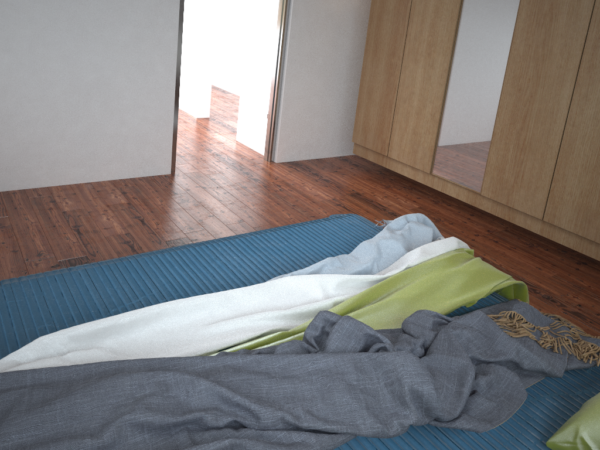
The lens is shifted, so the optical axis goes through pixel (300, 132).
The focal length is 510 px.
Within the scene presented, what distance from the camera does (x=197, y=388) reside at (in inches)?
45.3

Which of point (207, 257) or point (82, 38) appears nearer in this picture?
point (207, 257)

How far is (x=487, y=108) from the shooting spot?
337 cm

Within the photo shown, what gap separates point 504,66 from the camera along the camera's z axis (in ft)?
10.7

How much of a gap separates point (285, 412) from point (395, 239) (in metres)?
1.17

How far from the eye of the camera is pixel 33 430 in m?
1.02

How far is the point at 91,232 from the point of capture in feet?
9.13

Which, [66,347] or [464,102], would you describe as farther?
[464,102]

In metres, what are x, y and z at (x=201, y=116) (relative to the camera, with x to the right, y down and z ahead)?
(-1.10, -0.17, 5.67)

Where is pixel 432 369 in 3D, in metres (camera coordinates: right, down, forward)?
(0.35, 0.62, 1.34)

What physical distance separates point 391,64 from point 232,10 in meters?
3.82

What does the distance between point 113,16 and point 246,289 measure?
2285 millimetres

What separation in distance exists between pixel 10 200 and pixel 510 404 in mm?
2889

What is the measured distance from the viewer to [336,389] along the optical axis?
119cm

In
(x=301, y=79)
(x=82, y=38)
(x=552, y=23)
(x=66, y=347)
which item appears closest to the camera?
(x=66, y=347)

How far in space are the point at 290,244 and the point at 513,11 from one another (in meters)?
2.08

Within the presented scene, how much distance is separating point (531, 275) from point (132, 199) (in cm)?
244

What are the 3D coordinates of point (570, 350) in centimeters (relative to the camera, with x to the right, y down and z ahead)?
(84, 68, 158)

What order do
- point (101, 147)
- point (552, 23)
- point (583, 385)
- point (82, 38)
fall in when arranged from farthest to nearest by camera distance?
1. point (101, 147)
2. point (82, 38)
3. point (552, 23)
4. point (583, 385)

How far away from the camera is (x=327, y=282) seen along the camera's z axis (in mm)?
1807

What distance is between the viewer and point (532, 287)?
8.94 ft

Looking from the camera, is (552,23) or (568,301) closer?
(568,301)

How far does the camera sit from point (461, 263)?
205cm
